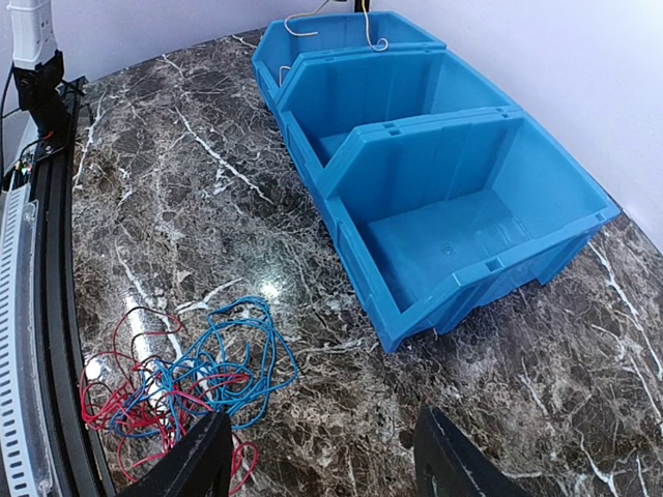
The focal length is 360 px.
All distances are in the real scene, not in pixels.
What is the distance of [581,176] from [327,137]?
12.12 inches

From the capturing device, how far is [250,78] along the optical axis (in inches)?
21.82

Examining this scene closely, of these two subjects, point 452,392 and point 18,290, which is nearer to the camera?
point 452,392

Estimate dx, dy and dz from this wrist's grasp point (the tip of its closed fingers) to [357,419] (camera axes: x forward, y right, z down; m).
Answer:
(0.165, 0.028, 0.083)

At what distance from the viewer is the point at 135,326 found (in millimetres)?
299

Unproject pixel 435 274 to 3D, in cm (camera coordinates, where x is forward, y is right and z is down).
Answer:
(33.3, 11.1, 2.5)

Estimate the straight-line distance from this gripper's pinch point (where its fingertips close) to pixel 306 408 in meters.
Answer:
0.187

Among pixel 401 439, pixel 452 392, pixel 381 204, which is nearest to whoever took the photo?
pixel 401 439

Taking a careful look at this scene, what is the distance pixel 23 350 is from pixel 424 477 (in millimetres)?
390

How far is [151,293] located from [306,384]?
0.174 metres

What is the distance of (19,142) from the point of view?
48.0 centimetres

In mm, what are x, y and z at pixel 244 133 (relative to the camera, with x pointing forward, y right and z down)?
(460, -105, -158)

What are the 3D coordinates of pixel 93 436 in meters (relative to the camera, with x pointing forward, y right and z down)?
(0.236, -0.199, 0.164)

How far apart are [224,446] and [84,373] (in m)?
0.269

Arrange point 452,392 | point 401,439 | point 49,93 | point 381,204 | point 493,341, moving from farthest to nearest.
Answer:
point 49,93
point 381,204
point 493,341
point 452,392
point 401,439

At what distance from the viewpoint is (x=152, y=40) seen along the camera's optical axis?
2.106 feet

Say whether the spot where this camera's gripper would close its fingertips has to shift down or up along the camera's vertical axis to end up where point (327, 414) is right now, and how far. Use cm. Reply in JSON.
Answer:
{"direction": "down", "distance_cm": 7.9}

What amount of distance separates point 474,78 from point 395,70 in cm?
10.0

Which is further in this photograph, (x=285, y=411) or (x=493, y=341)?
(x=493, y=341)

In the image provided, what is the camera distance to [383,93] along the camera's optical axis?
0.424 m

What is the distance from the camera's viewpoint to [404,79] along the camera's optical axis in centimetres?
41.5

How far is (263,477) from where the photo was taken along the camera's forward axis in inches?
9.08

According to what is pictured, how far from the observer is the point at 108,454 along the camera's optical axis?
0.228 m

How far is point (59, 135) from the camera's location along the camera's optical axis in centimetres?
46.8

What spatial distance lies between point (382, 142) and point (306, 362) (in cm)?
19.4

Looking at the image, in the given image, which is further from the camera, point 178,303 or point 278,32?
point 278,32

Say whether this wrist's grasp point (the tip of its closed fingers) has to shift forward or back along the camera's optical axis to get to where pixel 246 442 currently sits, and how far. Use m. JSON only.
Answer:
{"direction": "forward", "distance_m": 0.152}
